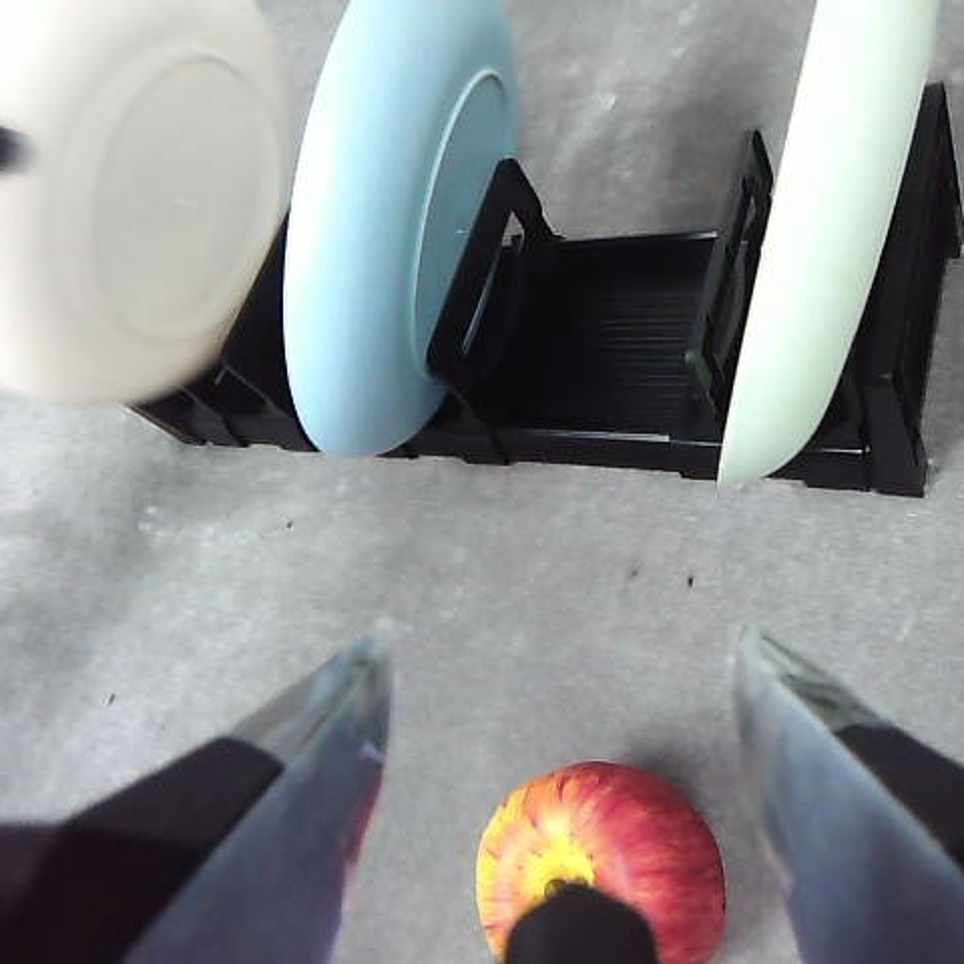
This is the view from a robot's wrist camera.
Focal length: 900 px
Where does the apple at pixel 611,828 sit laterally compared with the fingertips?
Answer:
right by 13 millimeters
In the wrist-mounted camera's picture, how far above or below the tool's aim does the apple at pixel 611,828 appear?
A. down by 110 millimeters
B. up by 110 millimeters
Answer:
A.
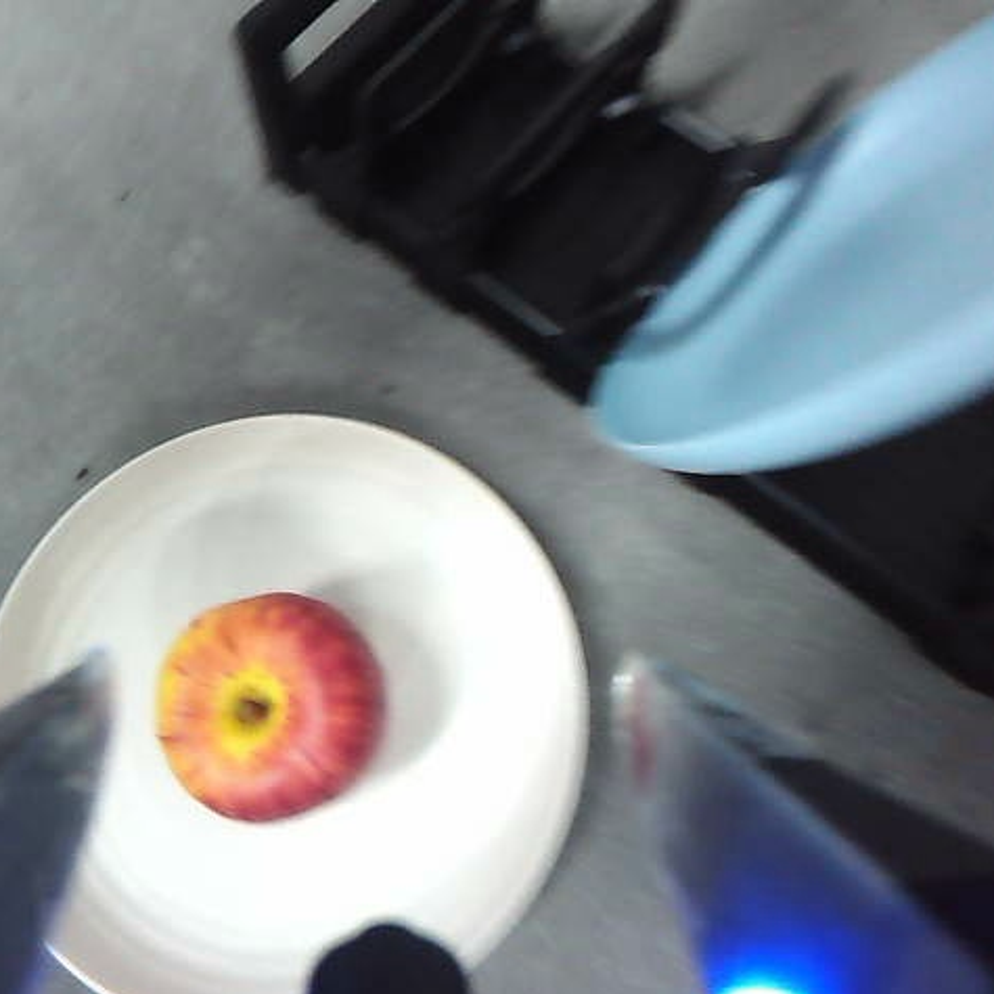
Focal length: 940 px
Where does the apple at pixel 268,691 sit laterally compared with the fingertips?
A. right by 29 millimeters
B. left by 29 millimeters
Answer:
B.
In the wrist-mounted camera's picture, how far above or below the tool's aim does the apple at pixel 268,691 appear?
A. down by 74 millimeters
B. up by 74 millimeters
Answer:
A.
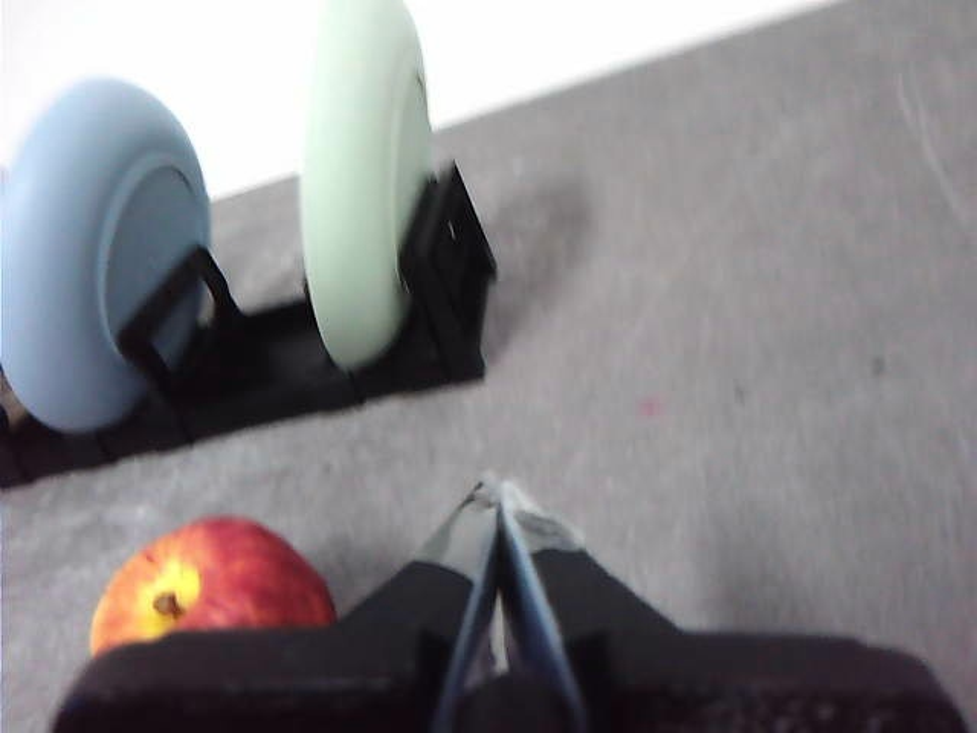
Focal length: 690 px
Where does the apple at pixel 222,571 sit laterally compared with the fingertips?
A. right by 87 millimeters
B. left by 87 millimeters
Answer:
B.
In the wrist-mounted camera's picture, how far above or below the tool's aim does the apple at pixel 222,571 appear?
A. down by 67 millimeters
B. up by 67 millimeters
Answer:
A.
